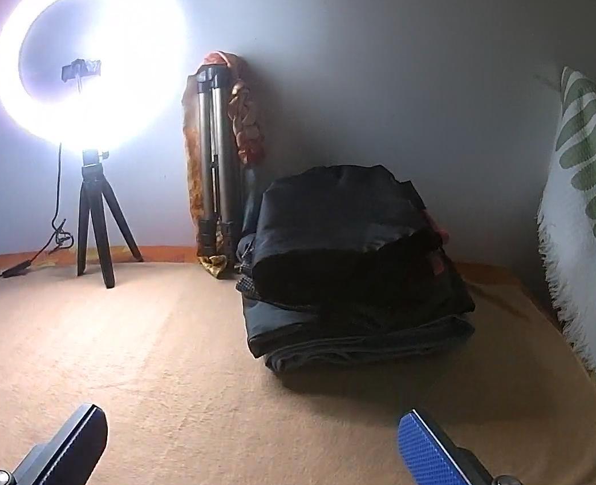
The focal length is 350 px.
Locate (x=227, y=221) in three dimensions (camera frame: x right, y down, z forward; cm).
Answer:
(-9.9, -3.1, 49.3)

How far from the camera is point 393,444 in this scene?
247mm

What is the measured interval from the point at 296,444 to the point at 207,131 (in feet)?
1.38

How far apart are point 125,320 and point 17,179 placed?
1.419 feet

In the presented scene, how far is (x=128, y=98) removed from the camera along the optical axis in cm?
48.6

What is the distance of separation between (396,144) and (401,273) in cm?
31.2

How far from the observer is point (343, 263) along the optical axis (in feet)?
0.95

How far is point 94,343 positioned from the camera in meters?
0.34

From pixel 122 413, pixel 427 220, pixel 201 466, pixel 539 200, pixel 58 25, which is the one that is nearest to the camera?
pixel 201 466

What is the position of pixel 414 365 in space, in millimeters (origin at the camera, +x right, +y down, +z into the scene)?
(125, 123, 341)

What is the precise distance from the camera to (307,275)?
0.29 metres

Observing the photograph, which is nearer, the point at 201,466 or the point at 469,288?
the point at 201,466

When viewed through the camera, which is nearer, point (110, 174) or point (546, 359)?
point (546, 359)

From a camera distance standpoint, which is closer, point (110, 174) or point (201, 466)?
point (201, 466)

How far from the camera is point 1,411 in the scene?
22.2 centimetres

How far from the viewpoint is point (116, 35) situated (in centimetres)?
44.0

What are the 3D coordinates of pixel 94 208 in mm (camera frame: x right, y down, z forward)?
(-283, -57, 438)

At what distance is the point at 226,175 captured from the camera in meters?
0.48

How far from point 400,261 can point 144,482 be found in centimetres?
27.2

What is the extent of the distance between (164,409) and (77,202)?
463 millimetres

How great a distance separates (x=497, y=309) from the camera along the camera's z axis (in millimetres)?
449

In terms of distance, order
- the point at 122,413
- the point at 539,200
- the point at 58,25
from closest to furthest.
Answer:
the point at 122,413, the point at 58,25, the point at 539,200

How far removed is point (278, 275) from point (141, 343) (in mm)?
184
